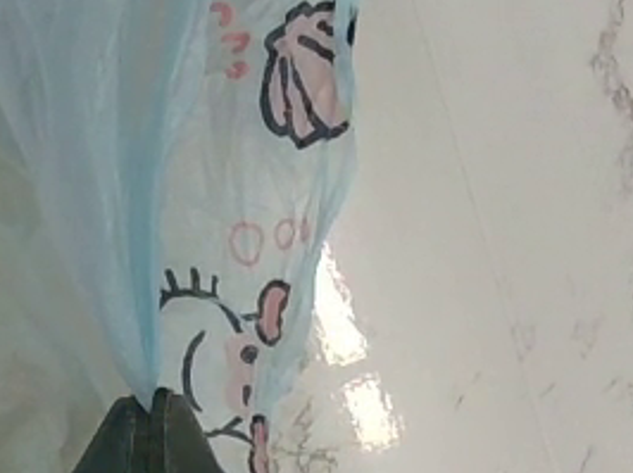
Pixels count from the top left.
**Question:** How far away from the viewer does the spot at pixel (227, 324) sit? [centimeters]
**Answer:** 31.4

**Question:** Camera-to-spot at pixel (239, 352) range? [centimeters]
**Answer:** 31.7

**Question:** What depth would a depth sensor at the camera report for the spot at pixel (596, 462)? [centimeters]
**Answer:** 37.4

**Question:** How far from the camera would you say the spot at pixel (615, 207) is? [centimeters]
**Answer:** 35.4

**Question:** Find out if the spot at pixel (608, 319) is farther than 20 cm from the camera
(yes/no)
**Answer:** yes

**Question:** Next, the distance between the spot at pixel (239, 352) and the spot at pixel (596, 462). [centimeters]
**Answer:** 15.1

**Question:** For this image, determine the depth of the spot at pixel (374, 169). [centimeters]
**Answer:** 32.1

